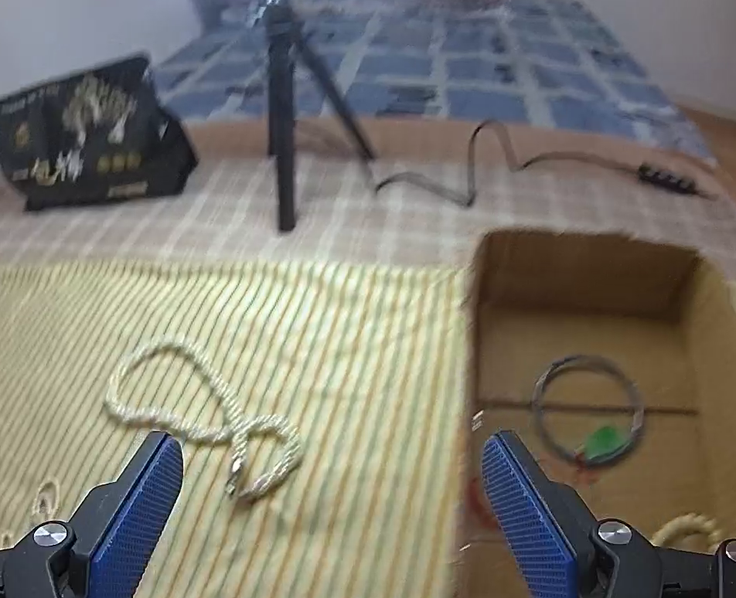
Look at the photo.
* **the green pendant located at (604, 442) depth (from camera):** 24.2 cm
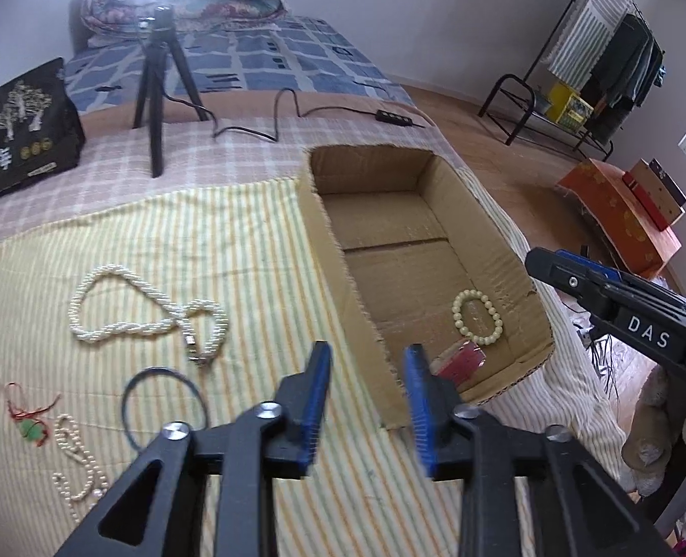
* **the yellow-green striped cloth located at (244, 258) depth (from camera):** 26.6 cm
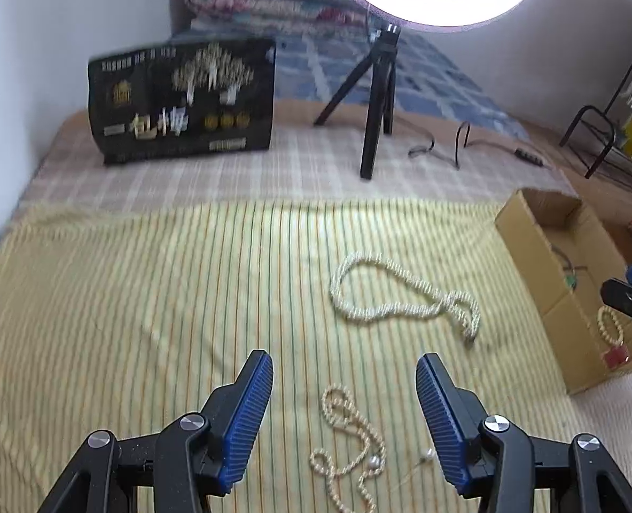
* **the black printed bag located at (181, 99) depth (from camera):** 33.6 cm
